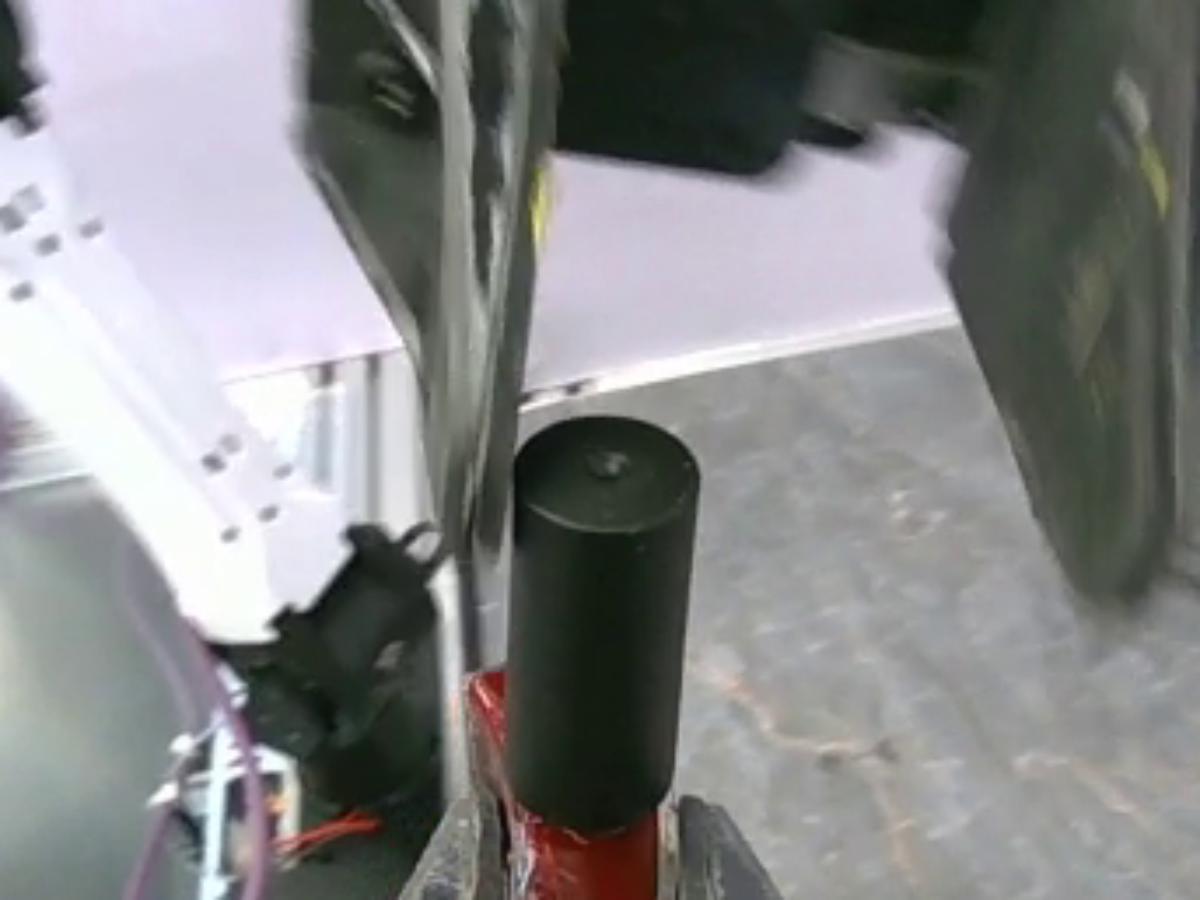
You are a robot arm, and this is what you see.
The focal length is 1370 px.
### how far and which way, in camera directions (left/right, up/down, forward/back), is the black cap at (606, 485) from the dark red polish bottle at (575, 730)? [cm]
Right: 0.3 centimeters / up: 1.9 centimeters / back: 1.1 centimeters.

### Would you say the black cap at (606, 485) is wider than 3 centimeters?
(A) Yes
(B) No
B

